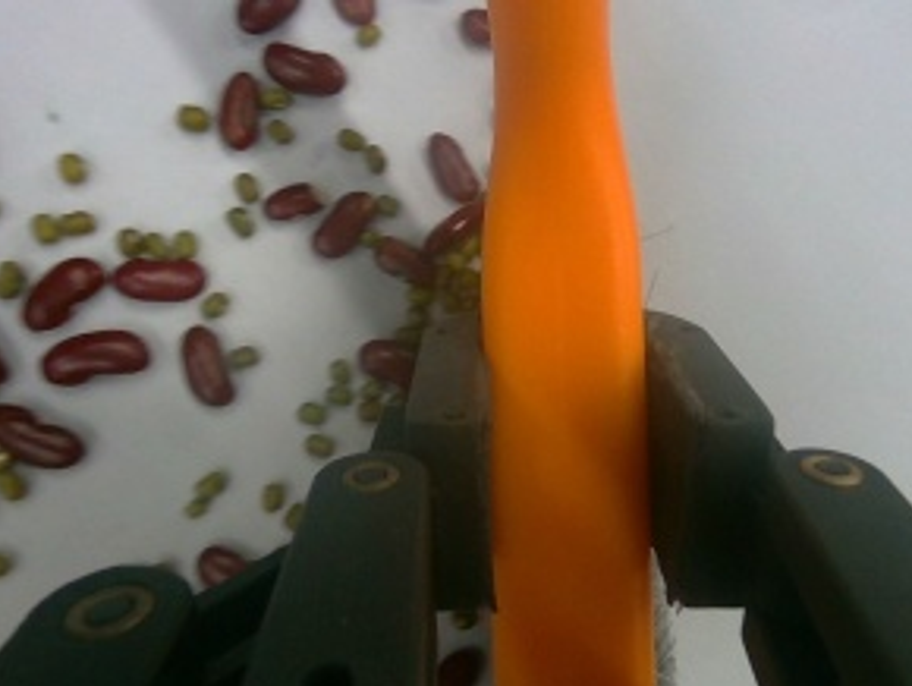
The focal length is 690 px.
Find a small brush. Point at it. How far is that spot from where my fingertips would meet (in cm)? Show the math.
Where the fingertips would meet: at (562, 417), depth ≈ 11.2 cm
Small brush: at (551, 190), depth ≈ 7.8 cm
Forward = object depth − fingertip depth = 7.8 − 11.2 = -3.4 cm
Right of the fingertips ≈ -0.4 cm
Down from the fingertips ≈ -2.8 cm
Distance = √(forward² + right² + down²) = √((-3.4)² + (-0.4)² + (-2.8)²) = 4.4 cm
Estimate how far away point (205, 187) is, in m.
0.131
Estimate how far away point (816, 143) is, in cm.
17.9
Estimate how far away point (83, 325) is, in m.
0.123
